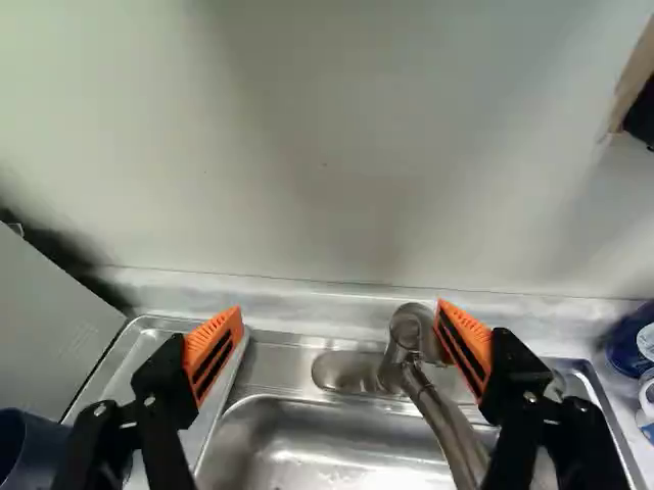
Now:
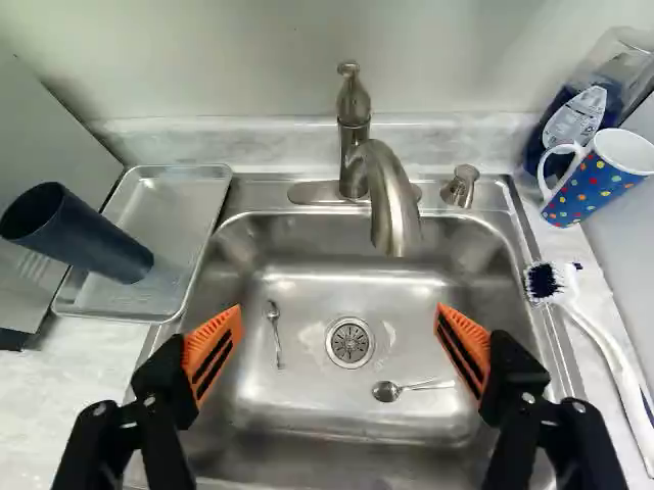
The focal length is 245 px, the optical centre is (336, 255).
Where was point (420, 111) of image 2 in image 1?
[479, 290]
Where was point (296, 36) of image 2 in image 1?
[345, 227]
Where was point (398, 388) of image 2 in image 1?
out of view
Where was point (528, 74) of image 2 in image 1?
[617, 271]
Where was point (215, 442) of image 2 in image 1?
out of view
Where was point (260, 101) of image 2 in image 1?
[292, 269]
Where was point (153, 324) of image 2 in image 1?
out of view
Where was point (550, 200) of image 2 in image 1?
[653, 420]
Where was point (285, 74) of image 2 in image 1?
[326, 252]
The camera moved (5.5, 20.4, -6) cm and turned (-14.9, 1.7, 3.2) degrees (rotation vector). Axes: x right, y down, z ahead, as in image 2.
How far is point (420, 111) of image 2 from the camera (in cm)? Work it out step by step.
Same point in image 1: (479, 290)
Lens distortion: small
Without the rotation = (479, 290) rotated by (14.9, -1.7, -3.2) degrees = (469, 218)
Disparity in y = 218 − 111 = 107 px
Pixels from centre = 218 − 255 = -37 px
Depth = (focal length × move down − pixels from centre × move ahead) ÷ disparity = (245 × 20.4 − (-37) × (-6)) ÷ 107 = (4998 − 222) ÷ 107 = 4776 ÷ 107 = 44.6 cm
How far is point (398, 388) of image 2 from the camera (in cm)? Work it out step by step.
Same point in image 1: out of view, so can't triangulate
Depth ≈ 51.6 cm
